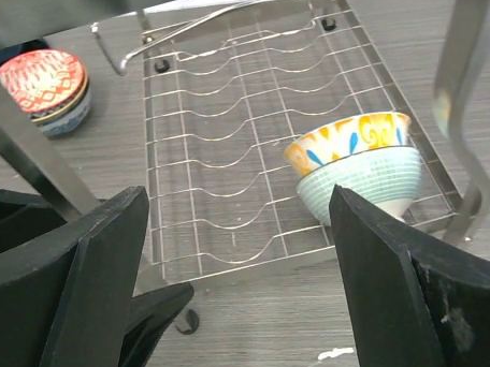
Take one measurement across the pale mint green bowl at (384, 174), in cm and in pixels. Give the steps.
Real size ~ 10.2 cm
Edge pixels: (298, 191), (420, 180)
Size in pixels = sqrt((420 - 298)**2 + (191 - 180)**2) = 122 px
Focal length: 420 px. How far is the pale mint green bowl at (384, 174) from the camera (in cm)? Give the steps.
Depth = focal length * real size / size in pixels = 420 * 10.2 / 122 = 35.1 cm
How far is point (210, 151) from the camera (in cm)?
53.6
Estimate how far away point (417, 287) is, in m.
0.076
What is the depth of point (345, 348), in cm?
37.7
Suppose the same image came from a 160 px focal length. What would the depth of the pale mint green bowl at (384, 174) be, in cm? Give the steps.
Depth = focal length * real size / size in pixels = 160 * 10.2 / 122 = 13.4 cm
